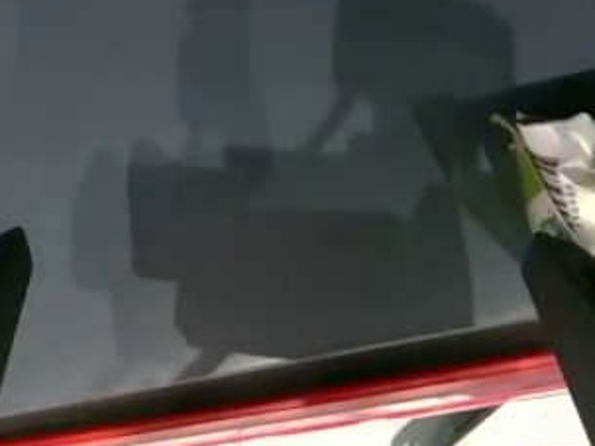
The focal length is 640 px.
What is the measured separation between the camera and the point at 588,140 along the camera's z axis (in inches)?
6.13

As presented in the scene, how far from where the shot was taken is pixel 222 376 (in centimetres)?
18.5

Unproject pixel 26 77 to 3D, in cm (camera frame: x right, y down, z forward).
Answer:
(-8.4, -4.5, 19.7)

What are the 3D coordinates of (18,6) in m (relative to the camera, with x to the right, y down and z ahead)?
(-0.086, -0.067, 0.198)

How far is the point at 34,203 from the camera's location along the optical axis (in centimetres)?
19.5

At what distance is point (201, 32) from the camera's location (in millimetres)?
191

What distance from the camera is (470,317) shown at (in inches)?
7.01

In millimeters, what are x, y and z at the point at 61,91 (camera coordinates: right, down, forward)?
(-72, -40, 195)

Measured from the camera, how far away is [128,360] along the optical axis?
7.39 inches

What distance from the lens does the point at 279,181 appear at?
0.612ft

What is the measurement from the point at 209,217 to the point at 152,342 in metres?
0.041

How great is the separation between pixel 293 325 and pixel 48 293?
0.077 meters

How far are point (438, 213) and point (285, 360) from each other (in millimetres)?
59

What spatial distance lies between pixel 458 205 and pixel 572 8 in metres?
0.058

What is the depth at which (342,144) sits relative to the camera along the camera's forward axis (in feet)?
0.606

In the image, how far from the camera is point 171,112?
7.51 inches

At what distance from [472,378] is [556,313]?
6.3cm

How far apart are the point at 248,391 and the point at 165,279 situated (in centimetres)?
4.1
